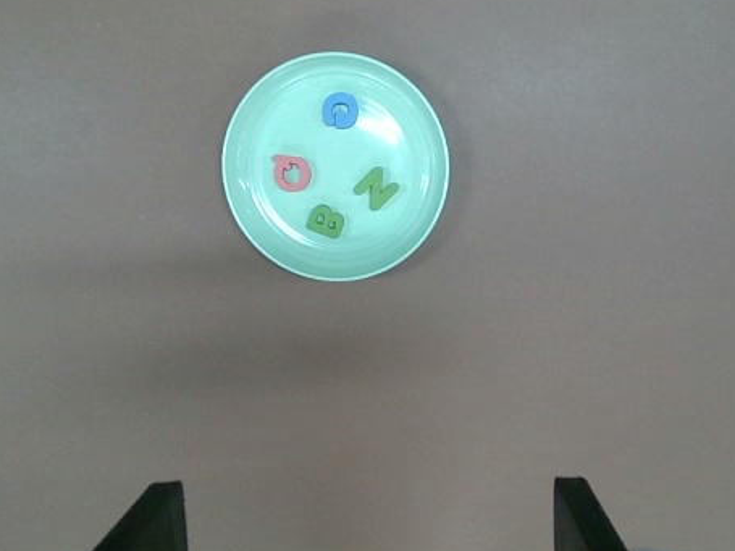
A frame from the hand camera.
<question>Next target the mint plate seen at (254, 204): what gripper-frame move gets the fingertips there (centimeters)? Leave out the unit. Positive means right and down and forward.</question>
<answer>-12.6, -6.5, 41.0</answer>
